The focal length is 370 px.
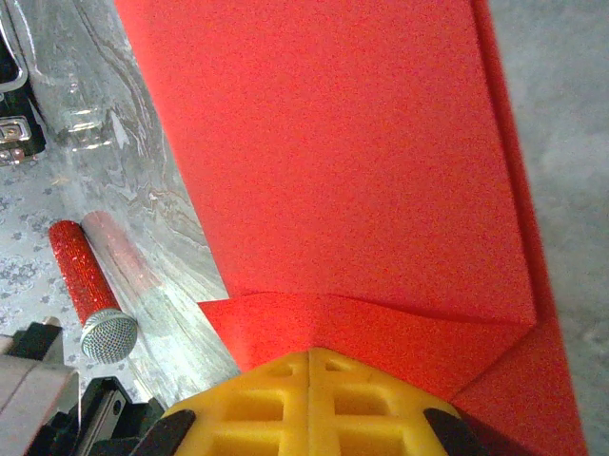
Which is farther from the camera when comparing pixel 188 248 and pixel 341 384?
pixel 188 248

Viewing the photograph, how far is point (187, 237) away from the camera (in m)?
0.147

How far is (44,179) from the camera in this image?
61.2 cm

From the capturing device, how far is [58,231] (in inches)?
17.94

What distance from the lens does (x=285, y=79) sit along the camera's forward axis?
0.069 metres

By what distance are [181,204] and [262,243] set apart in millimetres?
55

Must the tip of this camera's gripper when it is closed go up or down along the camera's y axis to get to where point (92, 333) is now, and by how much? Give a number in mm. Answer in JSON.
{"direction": "down", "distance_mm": 64}

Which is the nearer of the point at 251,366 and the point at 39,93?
the point at 251,366

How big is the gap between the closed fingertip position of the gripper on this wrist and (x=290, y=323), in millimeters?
14

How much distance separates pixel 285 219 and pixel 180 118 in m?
0.051

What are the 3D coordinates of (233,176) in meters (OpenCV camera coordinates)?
(-0.019, -0.014, 0.098)

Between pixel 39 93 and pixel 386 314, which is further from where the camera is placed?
pixel 39 93

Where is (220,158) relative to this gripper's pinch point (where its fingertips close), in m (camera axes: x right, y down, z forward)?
(-0.024, -0.054, 0.007)

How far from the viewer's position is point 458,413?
63 mm

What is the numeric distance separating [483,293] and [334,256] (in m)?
0.032

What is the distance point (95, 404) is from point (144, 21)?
0.148m

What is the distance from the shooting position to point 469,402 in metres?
0.063

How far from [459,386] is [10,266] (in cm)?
72.7

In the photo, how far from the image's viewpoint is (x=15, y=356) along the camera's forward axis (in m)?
0.096

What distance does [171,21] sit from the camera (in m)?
0.094

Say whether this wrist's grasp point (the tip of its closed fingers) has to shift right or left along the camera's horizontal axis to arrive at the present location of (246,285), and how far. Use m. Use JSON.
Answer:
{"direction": "left", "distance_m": 0.020}

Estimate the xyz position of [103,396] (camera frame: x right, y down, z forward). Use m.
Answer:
(-0.088, 0.073, 0.160)

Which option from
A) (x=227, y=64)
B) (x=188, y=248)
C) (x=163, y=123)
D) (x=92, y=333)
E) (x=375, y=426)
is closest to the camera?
(x=375, y=426)

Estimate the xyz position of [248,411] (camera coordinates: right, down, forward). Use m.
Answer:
(-0.011, 0.036, 0.072)

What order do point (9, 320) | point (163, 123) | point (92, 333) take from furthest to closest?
point (9, 320) → point (92, 333) → point (163, 123)

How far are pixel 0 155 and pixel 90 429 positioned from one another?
1.268 ft

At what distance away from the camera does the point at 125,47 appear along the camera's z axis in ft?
0.424
